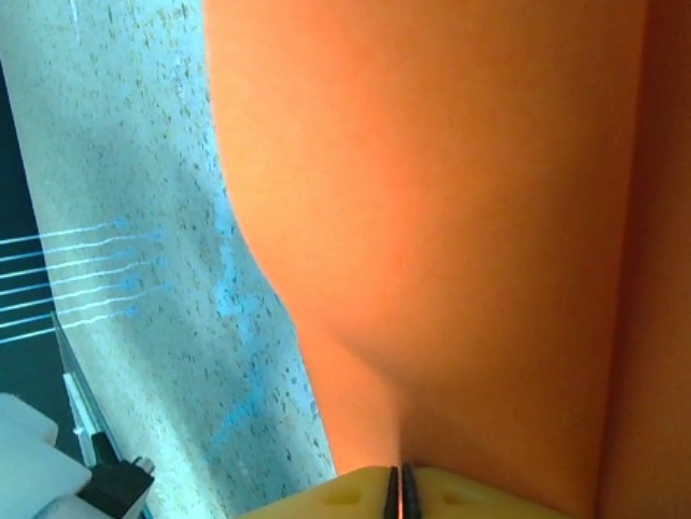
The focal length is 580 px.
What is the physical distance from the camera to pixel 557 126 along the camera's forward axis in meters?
0.059

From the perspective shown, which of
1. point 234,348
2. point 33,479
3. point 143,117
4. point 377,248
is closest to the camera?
point 377,248

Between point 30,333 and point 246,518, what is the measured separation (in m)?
0.674

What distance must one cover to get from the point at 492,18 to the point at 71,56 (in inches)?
10.25

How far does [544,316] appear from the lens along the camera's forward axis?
6.6 cm

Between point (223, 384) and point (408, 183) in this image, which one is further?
point (223, 384)

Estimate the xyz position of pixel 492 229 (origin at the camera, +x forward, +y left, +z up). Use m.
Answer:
(0.067, -0.017, 0.004)

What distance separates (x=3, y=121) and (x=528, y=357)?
0.619 metres

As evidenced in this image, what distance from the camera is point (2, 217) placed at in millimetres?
599

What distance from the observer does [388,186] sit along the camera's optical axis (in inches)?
2.99

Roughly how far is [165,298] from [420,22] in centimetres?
18.0

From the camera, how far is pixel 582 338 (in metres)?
0.065

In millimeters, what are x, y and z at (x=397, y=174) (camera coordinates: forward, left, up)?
(74, -7, 11)

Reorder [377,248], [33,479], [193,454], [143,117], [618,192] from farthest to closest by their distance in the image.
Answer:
[193,454] > [143,117] > [33,479] > [377,248] > [618,192]

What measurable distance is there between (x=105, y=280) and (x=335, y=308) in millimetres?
266

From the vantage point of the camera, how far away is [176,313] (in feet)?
0.702

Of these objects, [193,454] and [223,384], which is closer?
[223,384]

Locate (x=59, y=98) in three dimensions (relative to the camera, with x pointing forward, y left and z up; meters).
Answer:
(0.321, 0.151, 0.085)

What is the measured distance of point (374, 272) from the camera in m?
0.082

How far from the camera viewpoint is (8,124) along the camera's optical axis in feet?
1.865

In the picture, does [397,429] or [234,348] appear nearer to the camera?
[397,429]

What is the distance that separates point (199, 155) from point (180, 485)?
0.185 metres

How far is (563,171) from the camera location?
60 millimetres
